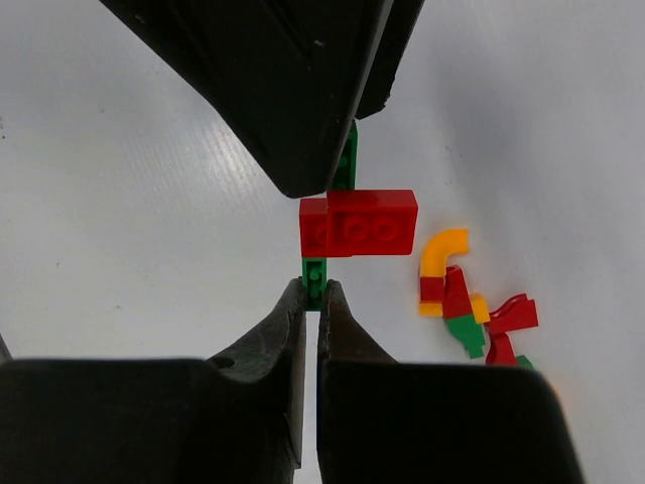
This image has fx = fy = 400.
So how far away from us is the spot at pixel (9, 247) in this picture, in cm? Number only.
31.1
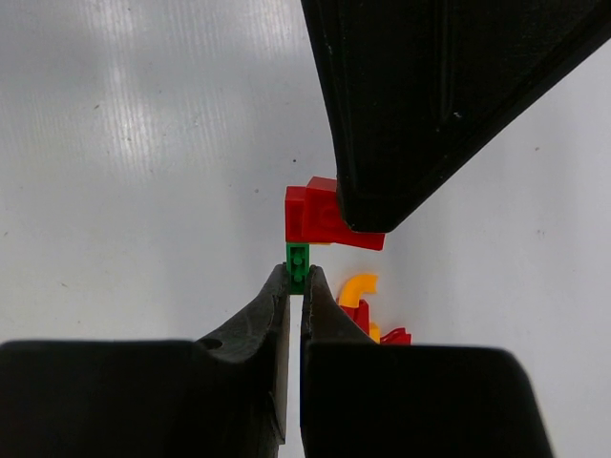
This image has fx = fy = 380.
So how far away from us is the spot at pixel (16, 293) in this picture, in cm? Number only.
30.5
